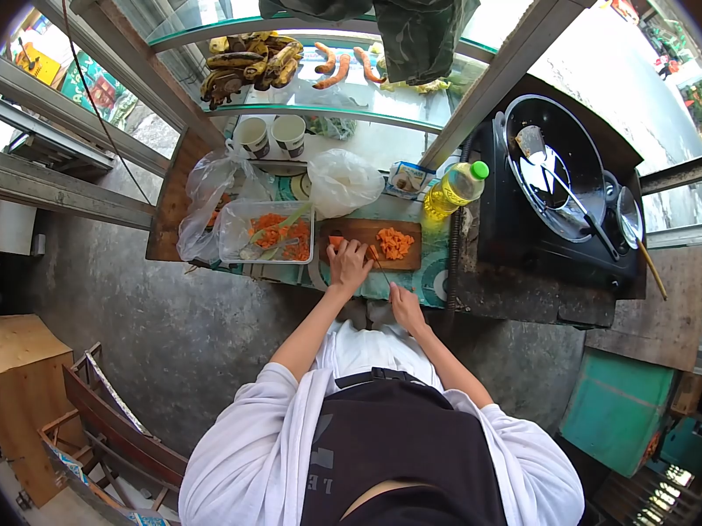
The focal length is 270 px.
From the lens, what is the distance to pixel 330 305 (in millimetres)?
493

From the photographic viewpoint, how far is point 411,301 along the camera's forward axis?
0.54m

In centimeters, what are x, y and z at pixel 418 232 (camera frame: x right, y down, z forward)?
(15.7, -7.1, 61.9)

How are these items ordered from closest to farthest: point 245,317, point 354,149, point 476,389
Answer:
1. point 476,389
2. point 354,149
3. point 245,317

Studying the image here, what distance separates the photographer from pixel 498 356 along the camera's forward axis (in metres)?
1.41

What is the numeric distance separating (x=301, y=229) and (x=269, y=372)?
0.35 metres

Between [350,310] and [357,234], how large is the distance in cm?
72.9

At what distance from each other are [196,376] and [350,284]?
1.42 metres

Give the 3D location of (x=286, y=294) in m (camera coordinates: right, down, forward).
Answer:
(-0.341, 0.166, 1.405)

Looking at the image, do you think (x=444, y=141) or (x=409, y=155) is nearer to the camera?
(x=444, y=141)

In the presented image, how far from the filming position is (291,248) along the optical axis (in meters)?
0.61

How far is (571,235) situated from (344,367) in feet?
1.87

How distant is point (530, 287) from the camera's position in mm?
632

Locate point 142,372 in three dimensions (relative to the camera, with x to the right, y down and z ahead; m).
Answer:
(-1.457, 0.742, 1.338)

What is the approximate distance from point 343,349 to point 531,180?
229.3cm

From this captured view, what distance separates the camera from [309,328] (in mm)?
442

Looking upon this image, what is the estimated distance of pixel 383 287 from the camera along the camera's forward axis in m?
0.63

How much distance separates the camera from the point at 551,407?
143.7 cm

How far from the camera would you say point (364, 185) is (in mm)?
521

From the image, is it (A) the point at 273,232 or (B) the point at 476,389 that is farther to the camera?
(A) the point at 273,232

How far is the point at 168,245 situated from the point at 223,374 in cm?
112.8

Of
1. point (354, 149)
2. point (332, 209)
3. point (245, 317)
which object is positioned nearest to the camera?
point (332, 209)
